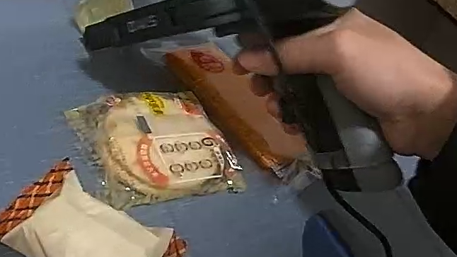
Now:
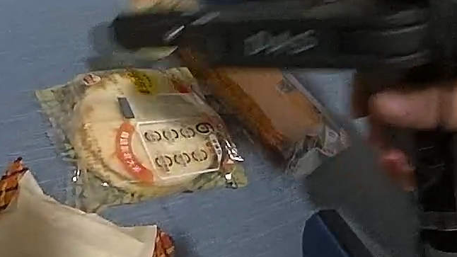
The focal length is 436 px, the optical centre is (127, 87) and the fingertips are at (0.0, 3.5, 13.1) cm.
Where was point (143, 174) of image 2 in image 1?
[160, 178]
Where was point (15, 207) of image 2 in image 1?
[58, 195]
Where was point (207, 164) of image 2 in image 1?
[212, 171]
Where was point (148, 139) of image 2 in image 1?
[163, 150]
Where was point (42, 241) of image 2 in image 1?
[75, 223]
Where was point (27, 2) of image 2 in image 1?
[57, 34]
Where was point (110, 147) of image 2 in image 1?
[132, 156]
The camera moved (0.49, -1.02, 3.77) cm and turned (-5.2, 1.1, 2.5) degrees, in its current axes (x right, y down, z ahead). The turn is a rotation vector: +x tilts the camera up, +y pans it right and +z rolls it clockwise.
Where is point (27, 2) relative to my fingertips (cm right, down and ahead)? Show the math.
In image 1: (57, 34)
Lens distortion: too large to triangulate
Depth by eye ≈ 28.9 cm
Right of the camera ≈ -6.8 cm
Down from the camera ≈ -5.8 cm
Offset = (right, down, depth) - fingertips = (-6.8, -5.8, 28.9) - (0.0, 3.5, 13.1) = (-6.8, -9.3, 15.8) cm
Would closing now pinch that exact spot? no
